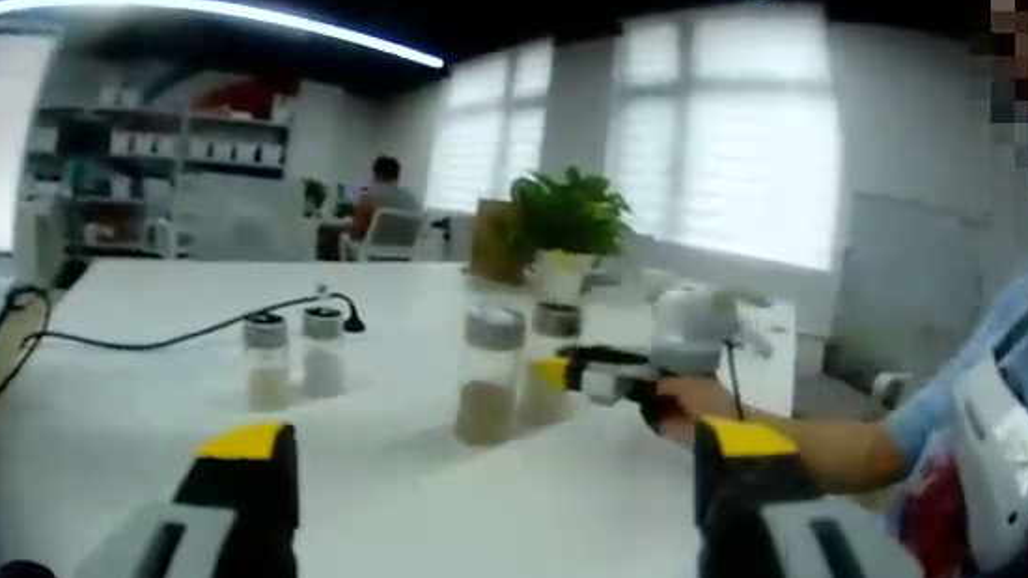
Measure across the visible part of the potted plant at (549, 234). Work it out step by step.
Actual size: about 32.6 cm
Endpoints: (510, 234), (622, 234)
Size in pixels = 622 - 510 = 112 px
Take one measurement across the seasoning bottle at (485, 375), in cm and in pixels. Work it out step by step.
Actual size: about 4.8 cm
Endpoints: (462, 373), (516, 378)
Size in pixels = sqrt((516 - 462)^2 + (378 - 373)^2) = 54 px
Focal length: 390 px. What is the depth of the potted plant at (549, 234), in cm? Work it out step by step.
Depth = focal length * actual size / size in pixels = 390 * 32.6 / 112 = 113.5 cm
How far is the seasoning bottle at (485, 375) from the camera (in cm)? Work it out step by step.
Depth = focal length * actual size / size in pixels = 390 * 4.8 / 54 = 34.7 cm
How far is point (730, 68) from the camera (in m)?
2.086
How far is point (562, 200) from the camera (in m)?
1.074
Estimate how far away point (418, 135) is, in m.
4.757
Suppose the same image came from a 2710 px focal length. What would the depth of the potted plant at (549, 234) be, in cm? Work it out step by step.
Depth = focal length * actual size / size in pixels = 2710 * 32.6 / 112 = 788.8 cm
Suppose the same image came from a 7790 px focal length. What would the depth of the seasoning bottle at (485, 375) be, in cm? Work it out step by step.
Depth = focal length * actual size / size in pixels = 7790 * 4.8 / 54 = 692.4 cm
